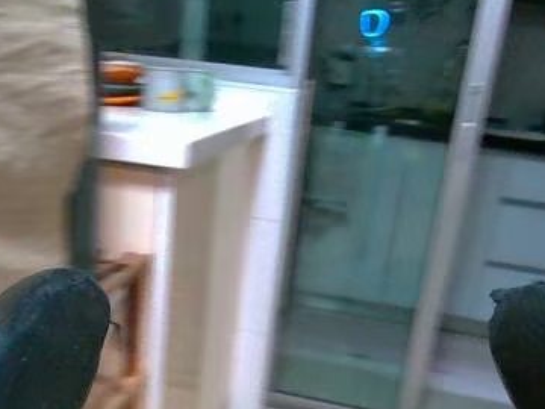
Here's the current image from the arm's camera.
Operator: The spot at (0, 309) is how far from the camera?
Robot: 7.5 centimeters
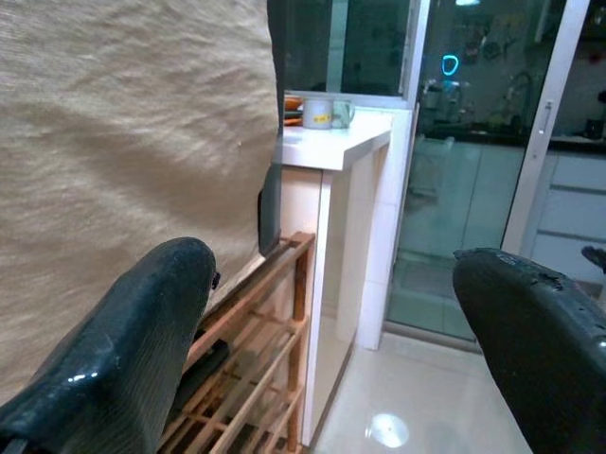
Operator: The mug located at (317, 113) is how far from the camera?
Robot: 99.9 centimeters
